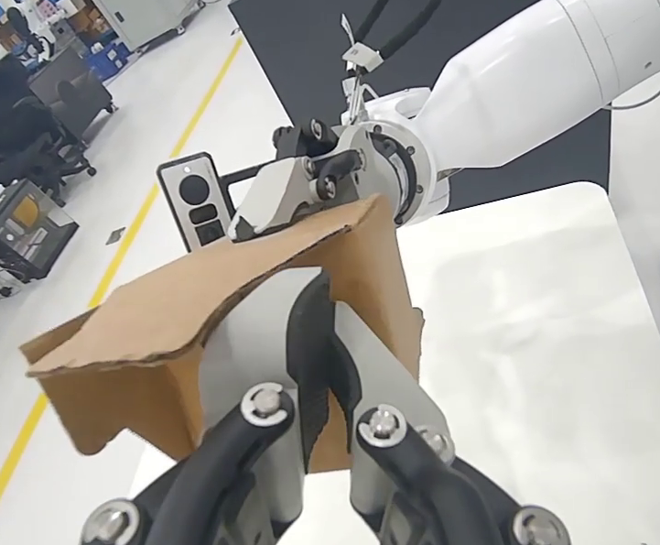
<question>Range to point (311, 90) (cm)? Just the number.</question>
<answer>107.5</answer>
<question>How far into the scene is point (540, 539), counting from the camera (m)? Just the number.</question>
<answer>0.066</answer>
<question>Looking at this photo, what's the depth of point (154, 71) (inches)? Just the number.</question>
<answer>184.8</answer>
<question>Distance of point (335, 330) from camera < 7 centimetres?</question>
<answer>nope</answer>
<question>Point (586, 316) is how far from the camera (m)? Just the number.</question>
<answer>0.426</answer>
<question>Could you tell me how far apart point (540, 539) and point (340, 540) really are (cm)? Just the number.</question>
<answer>38.6</answer>
